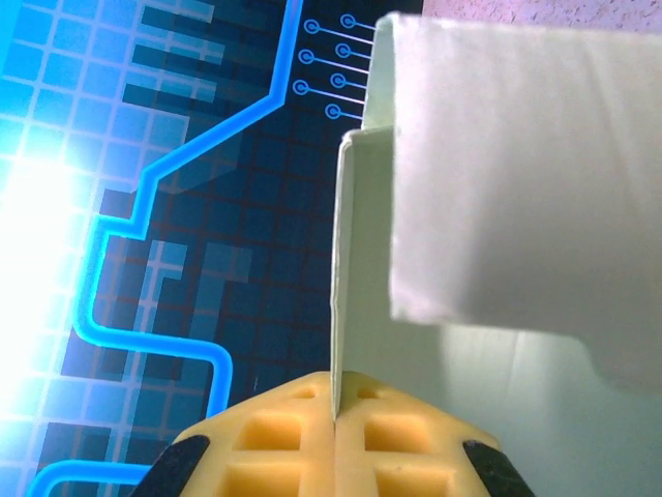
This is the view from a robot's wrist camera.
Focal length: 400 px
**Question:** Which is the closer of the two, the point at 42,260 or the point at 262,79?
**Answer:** point at 42,260

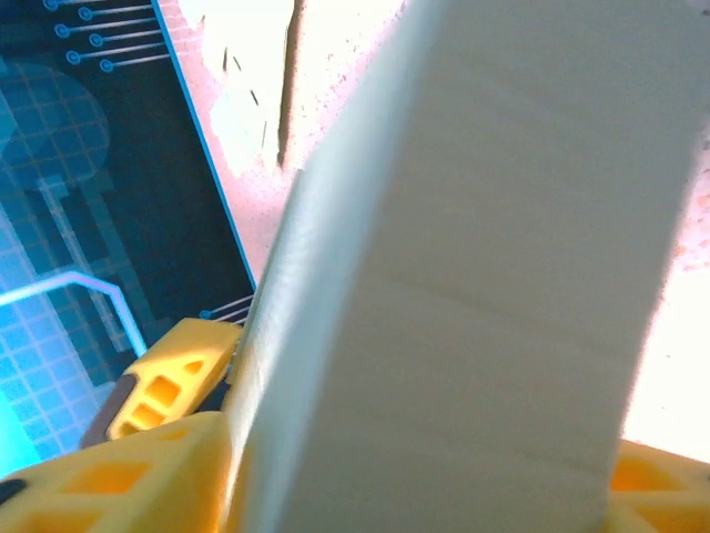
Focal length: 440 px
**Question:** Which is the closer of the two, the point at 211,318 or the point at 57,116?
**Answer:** point at 57,116

